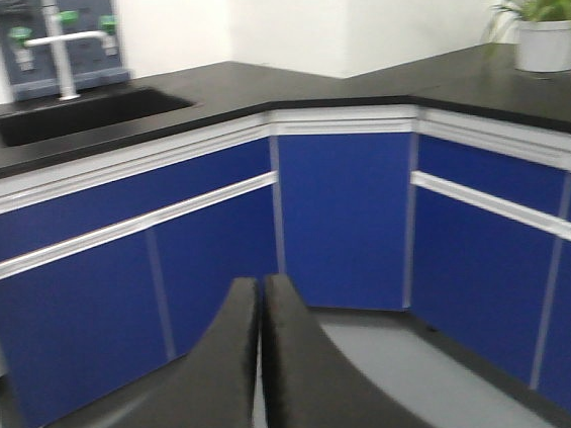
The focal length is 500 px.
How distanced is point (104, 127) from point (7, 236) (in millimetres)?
336

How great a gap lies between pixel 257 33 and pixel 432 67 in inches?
24.58

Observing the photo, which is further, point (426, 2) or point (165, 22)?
point (165, 22)

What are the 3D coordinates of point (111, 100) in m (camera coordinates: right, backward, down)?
(-0.540, -1.508, -0.352)

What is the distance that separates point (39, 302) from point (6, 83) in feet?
2.569

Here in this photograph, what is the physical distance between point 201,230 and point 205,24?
941mm

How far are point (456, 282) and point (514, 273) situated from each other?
0.187m

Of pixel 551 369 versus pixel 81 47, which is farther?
pixel 81 47

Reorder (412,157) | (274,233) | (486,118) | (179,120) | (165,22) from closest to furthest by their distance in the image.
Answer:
(486,118), (179,120), (412,157), (274,233), (165,22)

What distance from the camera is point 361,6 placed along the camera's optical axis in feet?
4.690

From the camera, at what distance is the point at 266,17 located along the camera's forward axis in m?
1.672

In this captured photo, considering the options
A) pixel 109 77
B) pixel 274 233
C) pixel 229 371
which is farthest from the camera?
pixel 109 77

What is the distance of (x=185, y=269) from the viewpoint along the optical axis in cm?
135.9

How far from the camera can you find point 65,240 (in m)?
1.132

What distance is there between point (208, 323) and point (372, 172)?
64.5 cm

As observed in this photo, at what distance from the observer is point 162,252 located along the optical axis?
50.98 inches

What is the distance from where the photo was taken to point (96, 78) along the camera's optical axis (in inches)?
64.53

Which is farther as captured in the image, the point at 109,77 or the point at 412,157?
the point at 109,77

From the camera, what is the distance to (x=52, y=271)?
113.8 centimetres

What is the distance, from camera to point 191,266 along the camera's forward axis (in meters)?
1.367

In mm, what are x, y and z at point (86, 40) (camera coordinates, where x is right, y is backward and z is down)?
(-651, -1576, -566)

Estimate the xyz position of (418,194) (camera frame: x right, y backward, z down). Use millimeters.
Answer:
(358, -1357, -53)

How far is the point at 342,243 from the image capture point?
1.503 metres
